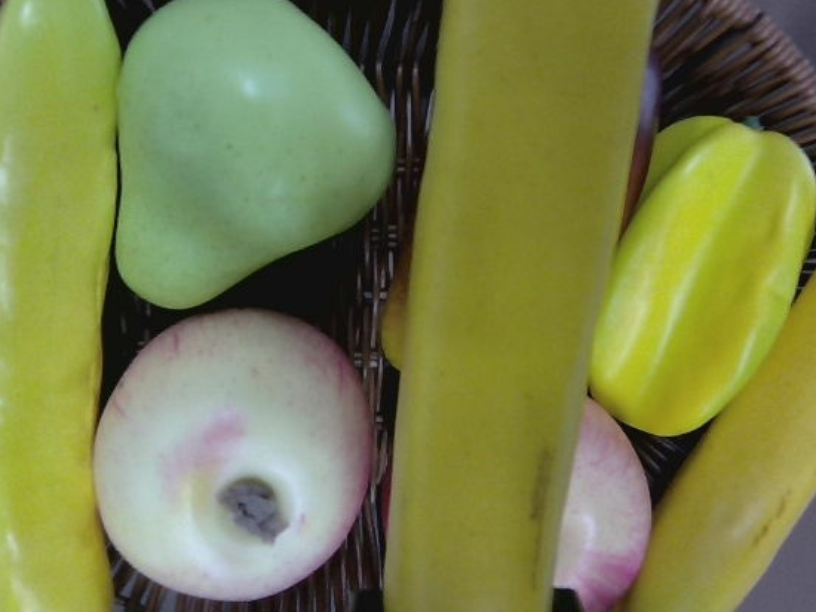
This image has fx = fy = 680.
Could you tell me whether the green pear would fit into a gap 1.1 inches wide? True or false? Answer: false
